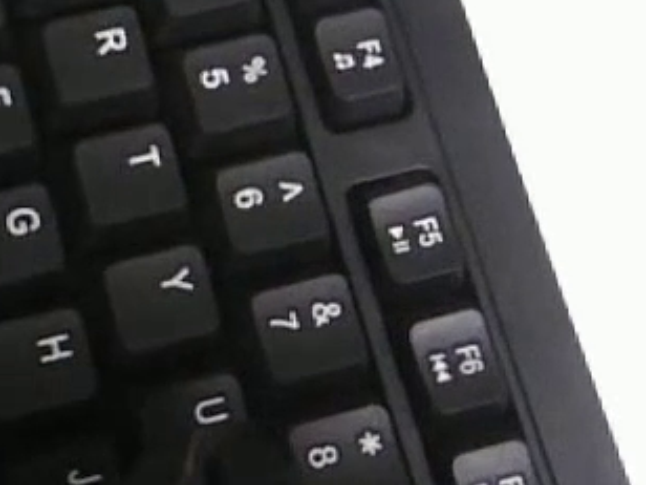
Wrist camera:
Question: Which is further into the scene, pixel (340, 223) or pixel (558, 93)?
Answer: pixel (558, 93)

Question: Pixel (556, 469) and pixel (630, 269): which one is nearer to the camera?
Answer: pixel (556, 469)

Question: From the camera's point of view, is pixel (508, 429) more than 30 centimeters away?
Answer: no

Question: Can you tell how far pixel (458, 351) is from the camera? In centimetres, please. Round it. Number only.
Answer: 15

